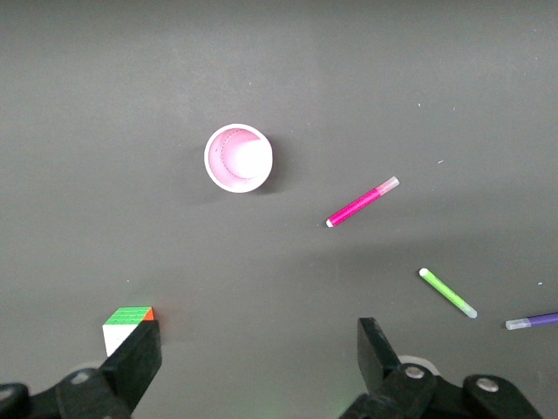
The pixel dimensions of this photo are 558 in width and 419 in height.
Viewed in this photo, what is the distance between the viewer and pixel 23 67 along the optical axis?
1.690 ft

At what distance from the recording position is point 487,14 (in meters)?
0.491

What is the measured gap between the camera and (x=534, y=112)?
52.2 centimetres

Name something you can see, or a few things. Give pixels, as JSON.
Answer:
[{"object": "small coloured cube", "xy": [128, 325]}]

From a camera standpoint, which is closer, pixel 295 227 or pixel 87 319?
pixel 295 227

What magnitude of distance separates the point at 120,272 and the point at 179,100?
12.27 inches

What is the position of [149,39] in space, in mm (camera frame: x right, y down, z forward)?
(-199, -261, 504)

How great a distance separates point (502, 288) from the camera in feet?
1.930

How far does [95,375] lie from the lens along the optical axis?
10.7cm

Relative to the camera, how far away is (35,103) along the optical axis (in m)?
0.527

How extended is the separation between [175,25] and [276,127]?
0.693ft

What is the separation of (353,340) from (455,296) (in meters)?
0.194

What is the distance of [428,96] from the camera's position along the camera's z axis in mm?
518

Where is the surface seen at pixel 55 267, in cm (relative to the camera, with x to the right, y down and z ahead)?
(-39.8, 9.5, 58.9)

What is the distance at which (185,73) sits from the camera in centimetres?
51.4

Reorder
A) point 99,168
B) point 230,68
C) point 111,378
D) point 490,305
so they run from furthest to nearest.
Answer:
point 490,305 > point 99,168 > point 230,68 > point 111,378

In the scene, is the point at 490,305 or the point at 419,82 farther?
the point at 490,305

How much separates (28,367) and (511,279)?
0.900 metres
